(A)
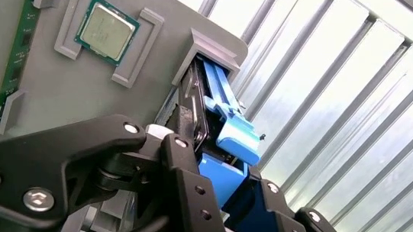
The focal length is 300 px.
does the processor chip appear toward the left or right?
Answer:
left
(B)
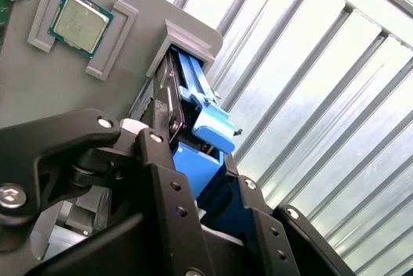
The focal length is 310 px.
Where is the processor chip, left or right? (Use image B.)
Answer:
left
